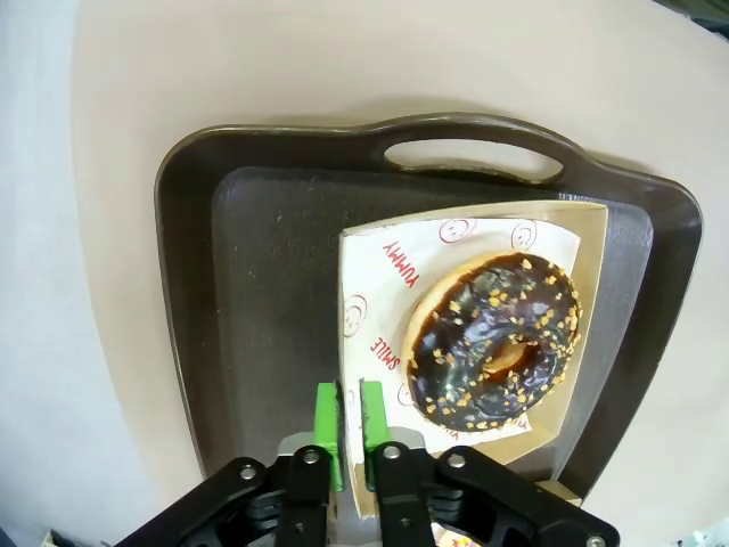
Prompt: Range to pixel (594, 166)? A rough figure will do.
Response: 16 cm

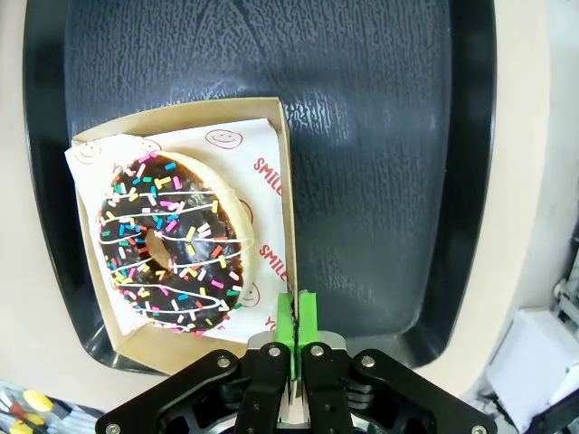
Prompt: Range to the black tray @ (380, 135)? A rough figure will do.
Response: 19 cm

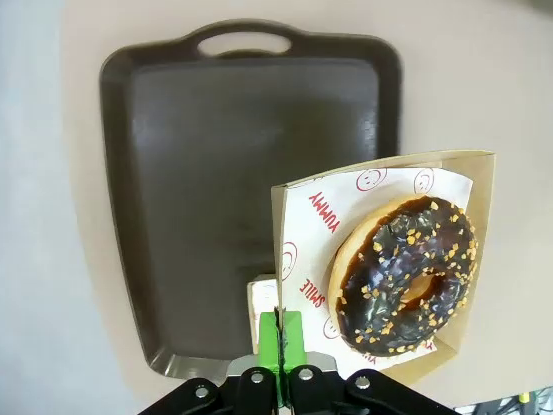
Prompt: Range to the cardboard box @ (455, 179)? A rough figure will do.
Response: 17 cm

